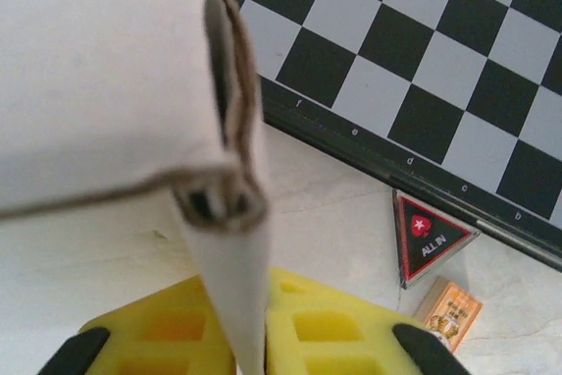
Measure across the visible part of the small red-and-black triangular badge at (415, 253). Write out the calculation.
True size ≈ 5.8 cm
Opposite edges: (401, 283), (437, 210)
Size in the image = √((437 - 401)² + (283 - 210)²) = 81 px
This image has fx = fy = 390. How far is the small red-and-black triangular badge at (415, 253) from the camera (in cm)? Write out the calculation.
Distance = focal length · true size / size in the image = 390 · 5.8 / 81 = 27.9 cm
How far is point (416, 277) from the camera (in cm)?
27.0
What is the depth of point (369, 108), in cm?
24.3
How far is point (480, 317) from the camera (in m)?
0.277
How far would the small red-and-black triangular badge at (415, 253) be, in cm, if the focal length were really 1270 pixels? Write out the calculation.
Distance = focal length · true size / size in the image = 1270 · 5.8 / 81 = 90.9 cm
